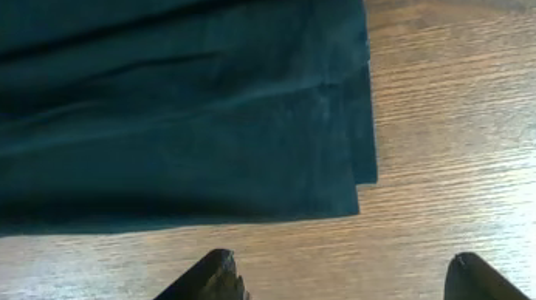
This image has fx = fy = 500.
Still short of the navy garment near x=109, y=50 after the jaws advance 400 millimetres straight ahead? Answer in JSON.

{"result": false}

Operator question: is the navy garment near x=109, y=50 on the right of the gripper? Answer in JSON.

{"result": false}

